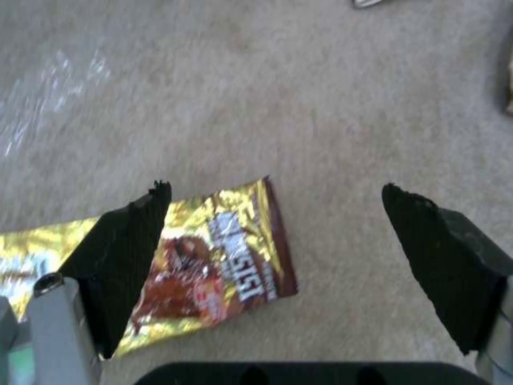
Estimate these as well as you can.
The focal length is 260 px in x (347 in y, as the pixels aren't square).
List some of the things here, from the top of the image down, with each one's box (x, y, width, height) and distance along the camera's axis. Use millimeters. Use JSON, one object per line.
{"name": "clear plastic wrapper", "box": [0, 48, 110, 110], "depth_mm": 223}
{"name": "gold brown snack packet", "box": [0, 178, 297, 178], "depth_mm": 192}

